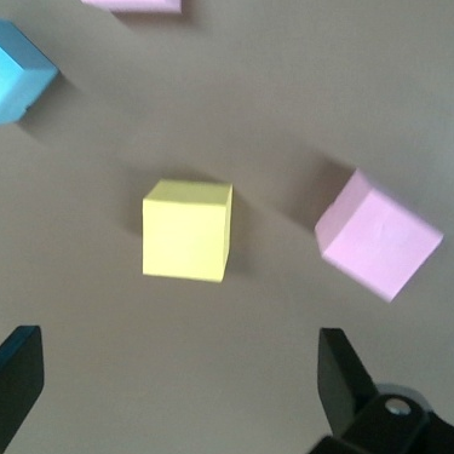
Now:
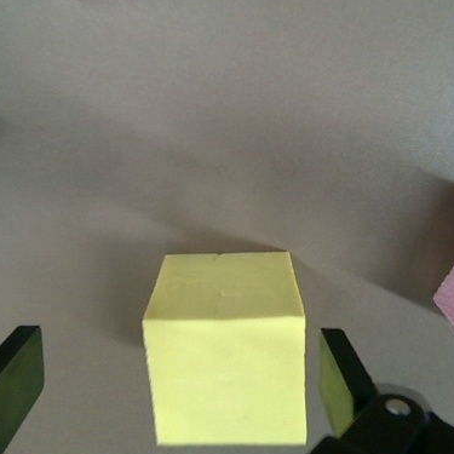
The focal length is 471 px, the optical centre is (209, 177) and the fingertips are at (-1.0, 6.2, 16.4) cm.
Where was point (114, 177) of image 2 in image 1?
[138, 131]
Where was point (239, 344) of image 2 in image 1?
[191, 217]
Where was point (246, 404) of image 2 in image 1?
[192, 254]
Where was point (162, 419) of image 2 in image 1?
[147, 259]
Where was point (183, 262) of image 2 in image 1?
[170, 182]
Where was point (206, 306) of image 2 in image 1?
[178, 197]
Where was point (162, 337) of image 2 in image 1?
[152, 209]
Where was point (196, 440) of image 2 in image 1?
[164, 273]
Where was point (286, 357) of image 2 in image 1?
[215, 228]
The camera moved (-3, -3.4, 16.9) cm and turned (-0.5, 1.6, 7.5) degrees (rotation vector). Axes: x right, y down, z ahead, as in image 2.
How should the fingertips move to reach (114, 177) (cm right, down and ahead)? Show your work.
In image 1: (138, 131)
Lens distortion: small
Corrected for the turn = (138, 131) rotated by (0.5, -1.6, -7.5) degrees = (119, 137)
Shift in y = 137 − 177 = -40 px
Pixels from centre = 137 − 177 = -40 px
Depth = (focal length × move down − pixels from centre × move ahead) ÷ shift = (471 × (-3.4) − (-40) × 16.9) ÷ (-40) = (-1601.4 − (-676)) ÷ (-40) = -925.4 ÷ (-40) = 23.1 cm
Right of the camera = (x − centre x) × depth ÷ focal length = (114 − 209) × 23.1 ÷ 471 = -4.7 cm
Down from the camera = (y − centre y) × depth ÷ focal length = (177 − 177) × 23.1 ÷ 471 = 0.0 cm
From the fingertips = (right, down, depth) − fingertips = (-4.7, 0.0, 23.1) − (-1.0, 6.2, 16.4) = (-3.7, -6.2, 6.7) cm
Would closing now pinch that exact spot? no
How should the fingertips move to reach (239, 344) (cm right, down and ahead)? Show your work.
In image 1: (191, 217)
Lens distortion: small
Corrected for the turn = (191, 217) rotated by (0.5, -1.6, -7.5) degrees = (183, 216)
Shift in y = 216 − 344 = -128 px
Pixels from centre = 216 − 177 = 39 px
Depth = (focal length × move down − pixels from centre × move ahead) ÷ shift = (471 × (-3.4) − 39 × 16.9) ÷ (-128) = (-1601.4 − 659.1) ÷ (-128) = -2260.5 ÷ (-128) = 17.7 cm
Right of the camera = (x − centre x) × depth ÷ focal length = (239 − 209) × 17.7 ÷ 471 = 1.1 cm
Down from the camera = (y − centre y) × depth ÷ focal length = (344 − 177) × 17.7 ÷ 471 = 6.3 cm
From the fingertips = (right, down, depth) − fingertips = (1.1, 6.3, 17.7) − (-1.0, 6.2, 16.4) = (2.1, 0.1, 1.3) cm
Would closing now pinch that exact spot? maybe
